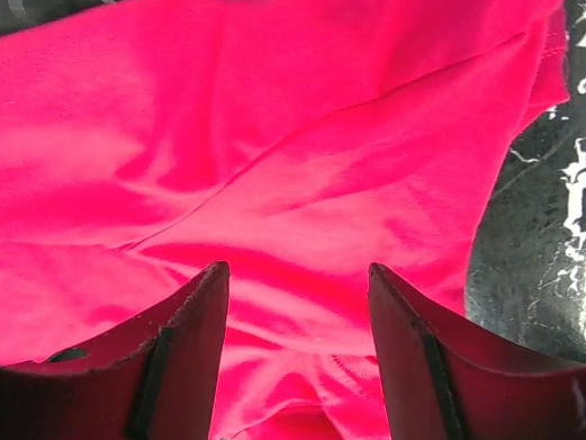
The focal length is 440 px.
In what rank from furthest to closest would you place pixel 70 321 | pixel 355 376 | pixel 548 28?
1. pixel 70 321
2. pixel 355 376
3. pixel 548 28

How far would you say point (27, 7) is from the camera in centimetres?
18.3

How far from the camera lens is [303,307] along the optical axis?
0.742ft

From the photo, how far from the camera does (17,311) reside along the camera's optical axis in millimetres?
286

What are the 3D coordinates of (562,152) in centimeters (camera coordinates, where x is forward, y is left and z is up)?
(18.7, -11.7, 2.9)

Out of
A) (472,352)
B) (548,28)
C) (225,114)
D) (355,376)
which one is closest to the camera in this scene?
(472,352)

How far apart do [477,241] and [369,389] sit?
0.356 ft

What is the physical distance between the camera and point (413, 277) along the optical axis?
0.713ft

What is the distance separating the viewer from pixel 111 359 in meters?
0.074

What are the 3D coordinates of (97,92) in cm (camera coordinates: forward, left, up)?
(19.1, 8.5, 5.5)

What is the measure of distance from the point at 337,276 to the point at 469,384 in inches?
6.42

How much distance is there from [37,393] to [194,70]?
150mm

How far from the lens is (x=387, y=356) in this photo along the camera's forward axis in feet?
0.391

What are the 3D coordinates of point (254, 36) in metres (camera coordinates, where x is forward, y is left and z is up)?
(0.156, 0.014, 0.065)

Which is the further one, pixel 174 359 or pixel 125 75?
pixel 125 75

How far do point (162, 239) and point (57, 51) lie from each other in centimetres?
9.6

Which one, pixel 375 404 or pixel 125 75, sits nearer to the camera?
pixel 125 75

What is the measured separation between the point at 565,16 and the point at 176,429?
182mm

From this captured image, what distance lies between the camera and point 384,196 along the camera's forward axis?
0.198 meters

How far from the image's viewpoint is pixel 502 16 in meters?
0.133

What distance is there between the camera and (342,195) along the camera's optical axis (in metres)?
0.200

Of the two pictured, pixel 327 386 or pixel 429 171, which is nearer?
pixel 429 171

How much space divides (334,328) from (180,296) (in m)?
0.126
